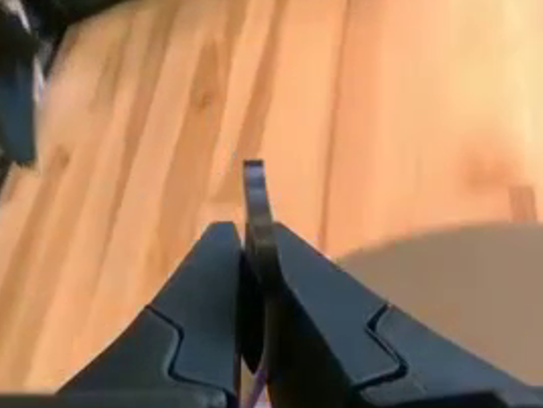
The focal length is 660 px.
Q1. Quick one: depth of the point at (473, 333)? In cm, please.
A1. Close to 32.8cm.

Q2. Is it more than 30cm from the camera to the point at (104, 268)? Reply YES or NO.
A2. YES

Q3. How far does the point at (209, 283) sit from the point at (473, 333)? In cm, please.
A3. About 26.9cm.

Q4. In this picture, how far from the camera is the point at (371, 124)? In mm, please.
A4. Maybe 424mm.

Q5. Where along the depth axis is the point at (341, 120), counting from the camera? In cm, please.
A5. Maybe 43.9cm.

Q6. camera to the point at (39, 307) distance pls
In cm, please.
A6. About 51.7cm.

